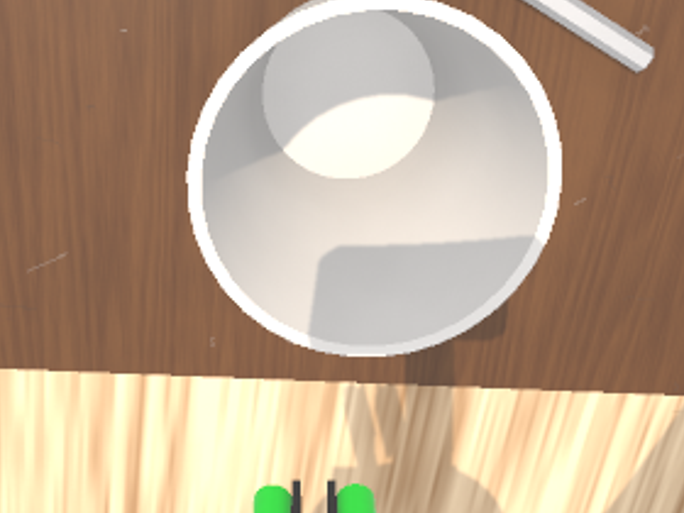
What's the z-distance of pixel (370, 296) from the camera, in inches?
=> approx. 10.0in
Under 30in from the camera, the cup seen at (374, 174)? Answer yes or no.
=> yes
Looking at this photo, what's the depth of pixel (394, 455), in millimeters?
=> approx. 359mm
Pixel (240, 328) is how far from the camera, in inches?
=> approx. 13.2in
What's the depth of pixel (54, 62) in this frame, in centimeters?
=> approx. 29.8cm
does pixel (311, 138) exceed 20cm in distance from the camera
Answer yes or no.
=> yes
